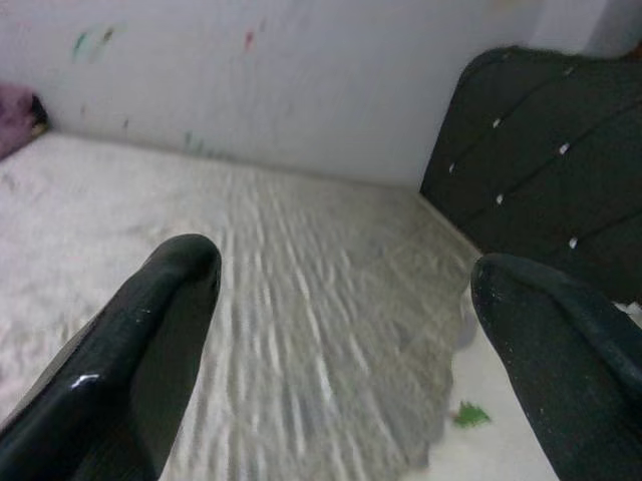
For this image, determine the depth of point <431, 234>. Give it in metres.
1.146 metres.

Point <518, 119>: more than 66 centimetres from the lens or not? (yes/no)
Yes.

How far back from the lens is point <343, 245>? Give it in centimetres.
96.9 centimetres.

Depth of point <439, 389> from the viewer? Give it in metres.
0.625 metres.

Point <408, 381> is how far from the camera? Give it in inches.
24.5 inches.

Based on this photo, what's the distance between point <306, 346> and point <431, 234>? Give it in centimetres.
63.1 centimetres.

